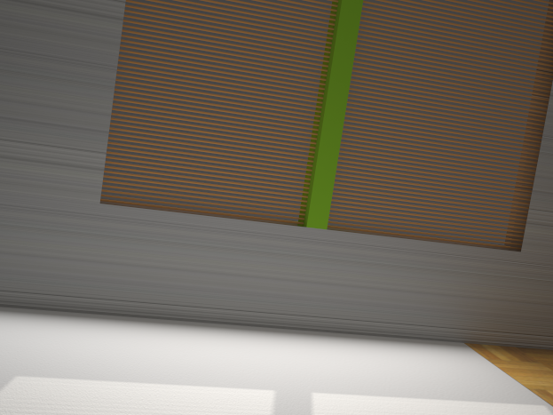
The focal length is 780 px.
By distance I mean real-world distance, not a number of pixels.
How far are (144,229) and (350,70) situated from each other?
1.59 meters

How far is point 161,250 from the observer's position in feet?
15.6

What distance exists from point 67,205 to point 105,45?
3.10ft

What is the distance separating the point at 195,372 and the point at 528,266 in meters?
2.56

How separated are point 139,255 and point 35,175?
760 mm

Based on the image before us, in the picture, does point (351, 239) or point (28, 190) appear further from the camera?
point (351, 239)

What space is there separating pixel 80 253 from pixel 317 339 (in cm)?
153

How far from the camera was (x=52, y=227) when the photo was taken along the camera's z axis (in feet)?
15.1

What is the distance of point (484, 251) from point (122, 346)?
8.14ft

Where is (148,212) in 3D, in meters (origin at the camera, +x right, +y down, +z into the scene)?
(-0.76, 0.03, 4.70)

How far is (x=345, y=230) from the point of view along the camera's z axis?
524 cm

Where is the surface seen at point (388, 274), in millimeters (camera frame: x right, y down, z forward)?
(731, 435, 5106)

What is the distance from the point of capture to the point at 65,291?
15.3ft

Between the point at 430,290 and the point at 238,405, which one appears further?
the point at 430,290

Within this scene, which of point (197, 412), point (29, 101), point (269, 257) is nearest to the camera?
point (197, 412)

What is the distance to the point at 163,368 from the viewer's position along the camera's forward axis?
397cm

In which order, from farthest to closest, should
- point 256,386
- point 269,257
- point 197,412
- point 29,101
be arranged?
point 269,257
point 29,101
point 256,386
point 197,412

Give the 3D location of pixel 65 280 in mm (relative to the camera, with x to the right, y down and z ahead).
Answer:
(-1239, 427, 4655)

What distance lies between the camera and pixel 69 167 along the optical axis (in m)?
4.56

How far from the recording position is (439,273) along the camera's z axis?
5190 millimetres

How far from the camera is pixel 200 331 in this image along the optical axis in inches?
185

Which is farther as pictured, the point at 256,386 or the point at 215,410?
the point at 256,386

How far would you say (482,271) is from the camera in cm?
526
